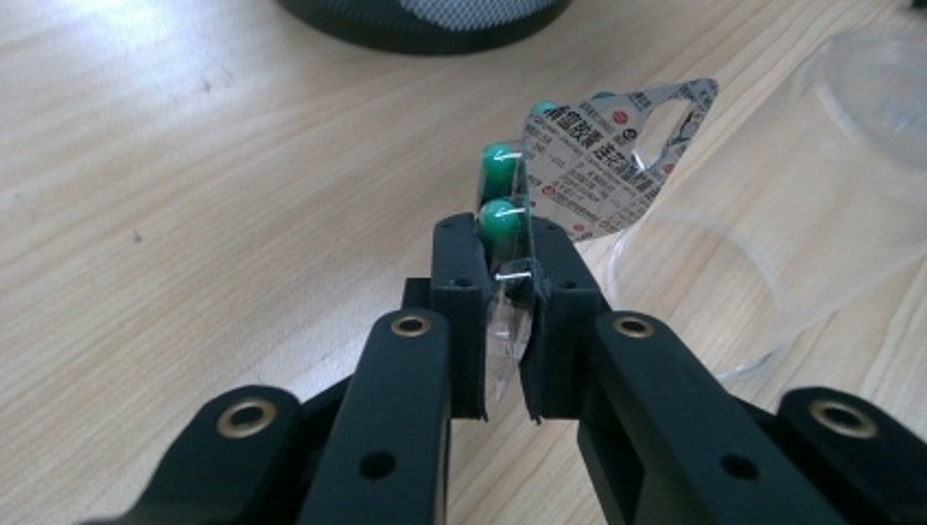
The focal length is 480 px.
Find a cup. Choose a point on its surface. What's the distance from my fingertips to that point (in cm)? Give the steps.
Where the fingertips would meet: at (505, 271), depth ≈ 11.2 cm
Cup: at (790, 224), depth ≈ 11.3 cm
Ahead = object depth - fingertip depth = 11.3 - 11.2 = 0.1 cm
Right of the fingertips ≈ 6.8 cm
Down from the fingertips ≈ -1.1 cm
Straight-line distance = sqrt(ahead^2 + right^2 + down^2) = sqrt(0.1^2 + 6.8^2 + (-1.1)^2) = 6.9 cm
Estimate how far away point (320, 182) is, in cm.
19.1
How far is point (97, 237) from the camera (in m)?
0.17
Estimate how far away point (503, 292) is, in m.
0.10
